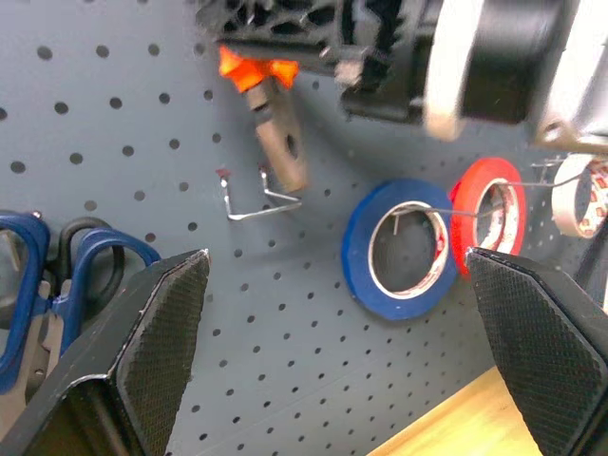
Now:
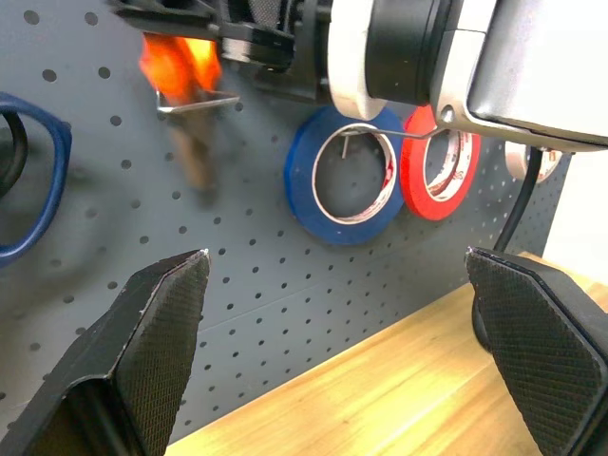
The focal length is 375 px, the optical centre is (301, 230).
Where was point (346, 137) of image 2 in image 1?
[396, 216]
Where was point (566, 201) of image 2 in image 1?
out of view
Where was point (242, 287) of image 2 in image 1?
[306, 369]
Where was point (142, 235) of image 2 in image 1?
[214, 328]
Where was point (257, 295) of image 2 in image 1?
[321, 376]
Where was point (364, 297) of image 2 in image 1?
[424, 368]
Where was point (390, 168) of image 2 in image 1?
[441, 239]
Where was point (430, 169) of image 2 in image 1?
[478, 234]
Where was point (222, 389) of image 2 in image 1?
out of view
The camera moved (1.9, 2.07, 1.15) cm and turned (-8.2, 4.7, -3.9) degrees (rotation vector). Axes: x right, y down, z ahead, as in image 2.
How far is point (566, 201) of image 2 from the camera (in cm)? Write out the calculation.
Match in image 1: out of view, so can't triangulate
Depth ≈ 54.9 cm
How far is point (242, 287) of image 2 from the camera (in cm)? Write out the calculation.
Match in image 1: (306, 369)
Lens distortion: small
Corrected for the turn = (306, 369) rotated by (8.2, -4.7, 3.9) degrees = (268, 310)
Parallax in x = 268 − 242 = 26 px
Pixels from centre = 268 − 301 = -33 px
Depth = (focal length × move right − pixels from centre × move ahead) ÷ parallax = (375 × 1.9 − (-33) × 1.15) ÷ 26 = (712.5 − (-37.95)) ÷ 26 = 750.45 ÷ 26 = 28.9 cm
